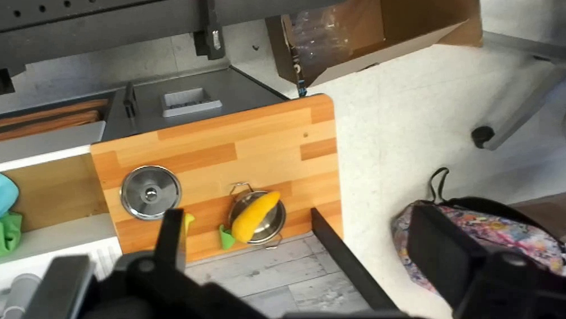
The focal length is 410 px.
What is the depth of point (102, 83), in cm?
110.5
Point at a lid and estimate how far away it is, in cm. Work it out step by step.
Position in the image: (150, 192)
Edge pixels: (126, 210), (172, 173)
Size in the image = √((172 - 126)² + (210 - 173)²) = 59 px
True size ≈ 9.2 cm
Depth = focal length × true size / size in the image = 410 × 9.2 / 59 = 63.9 cm
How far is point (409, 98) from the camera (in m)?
1.263
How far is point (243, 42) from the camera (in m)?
1.117
